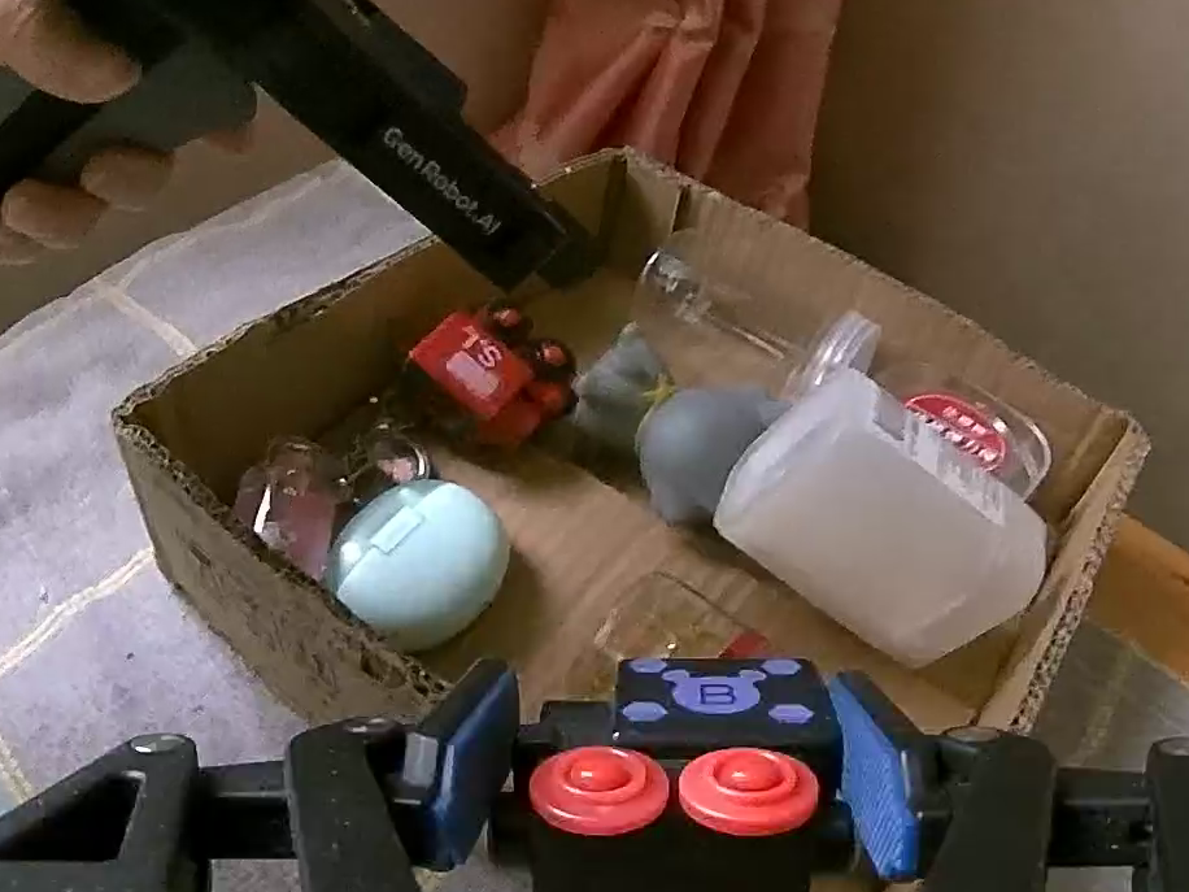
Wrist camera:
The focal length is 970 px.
Right or left: which direction should I push the white plastic jar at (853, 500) to close its gap with the photo's centre line?
left
Facing the same way as the lens, would the white plastic jar be off to your left or right?
right
